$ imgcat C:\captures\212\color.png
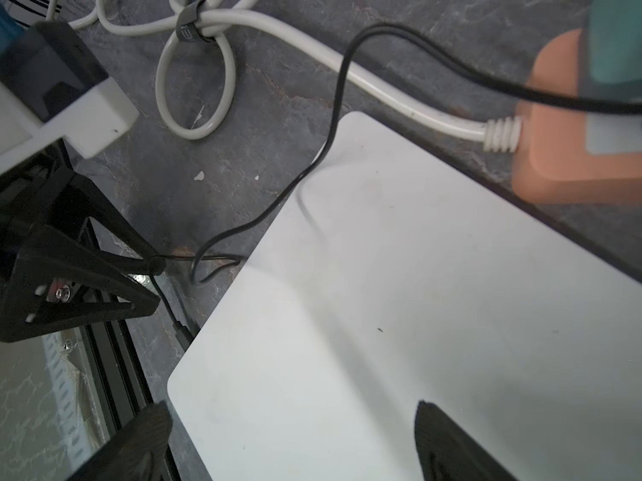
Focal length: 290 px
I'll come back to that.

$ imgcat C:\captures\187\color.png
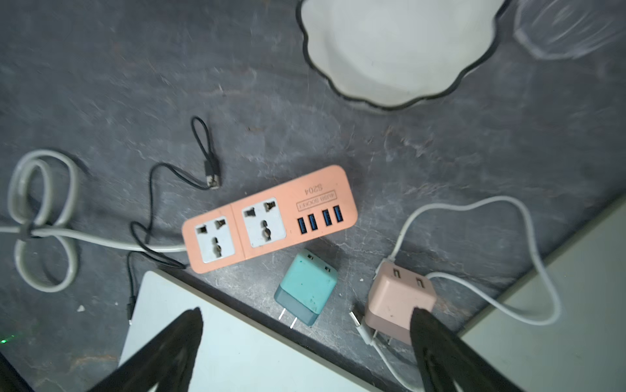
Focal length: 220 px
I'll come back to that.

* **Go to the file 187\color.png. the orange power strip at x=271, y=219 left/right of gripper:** Left
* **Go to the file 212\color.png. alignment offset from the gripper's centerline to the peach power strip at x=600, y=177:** 9.8 centimetres right, 6.8 centimetres up
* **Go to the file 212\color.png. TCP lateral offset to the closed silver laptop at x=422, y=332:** 5.6 centimetres right
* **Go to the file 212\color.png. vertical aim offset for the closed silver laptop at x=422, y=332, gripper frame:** 0.3 centimetres up
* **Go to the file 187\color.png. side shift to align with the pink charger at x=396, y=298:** 6.7 centimetres right
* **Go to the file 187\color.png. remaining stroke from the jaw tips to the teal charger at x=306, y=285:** 7.2 centimetres
